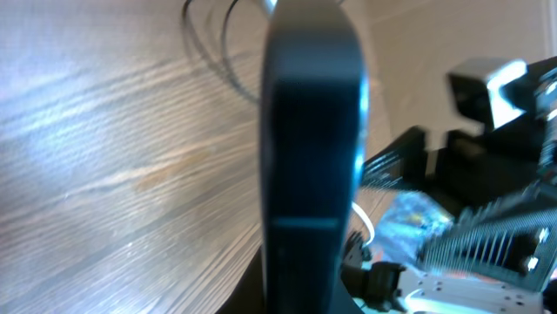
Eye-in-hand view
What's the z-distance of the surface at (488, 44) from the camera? 77.5 cm
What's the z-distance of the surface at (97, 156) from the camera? 31.4 cm
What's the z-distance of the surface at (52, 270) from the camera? 27.8 cm
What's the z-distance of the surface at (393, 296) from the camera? 48.4 cm
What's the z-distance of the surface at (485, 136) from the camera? 20.8 cm
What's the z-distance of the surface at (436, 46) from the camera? 84.9 cm
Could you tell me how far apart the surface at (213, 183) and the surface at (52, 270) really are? 20.9 cm
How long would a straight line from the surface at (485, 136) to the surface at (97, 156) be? 37.2 cm
